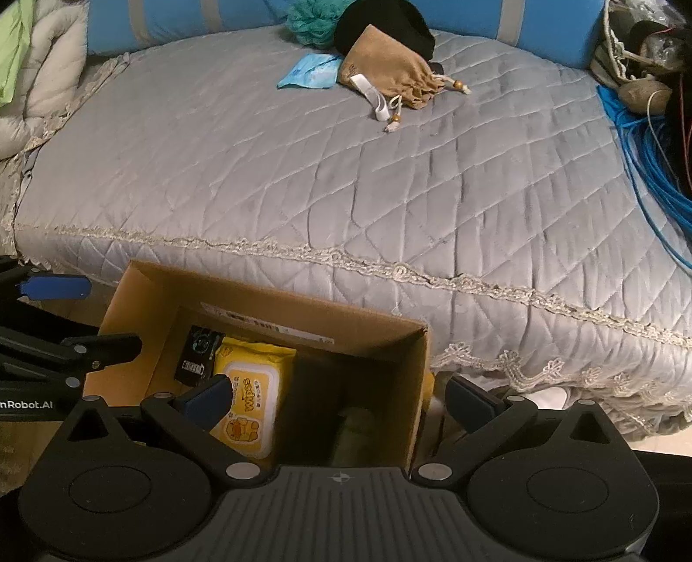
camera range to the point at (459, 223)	26.6 centimetres
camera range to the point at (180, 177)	31.2 centimetres
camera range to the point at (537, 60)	41.2 centimetres
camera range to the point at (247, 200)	29.0 centimetres
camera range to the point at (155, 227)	29.6 centimetres
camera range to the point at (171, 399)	8.4 centimetres
